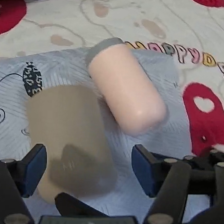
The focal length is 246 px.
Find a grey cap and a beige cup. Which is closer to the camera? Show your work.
Grey cap: at (104, 47), depth: about 29.0 cm
Beige cup: at (70, 138), depth: about 20.5 cm
Comparison: 20.5 < 29.0
Closer to the camera: beige cup
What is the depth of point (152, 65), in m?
0.378
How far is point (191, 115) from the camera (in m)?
0.364
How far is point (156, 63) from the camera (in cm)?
38.0
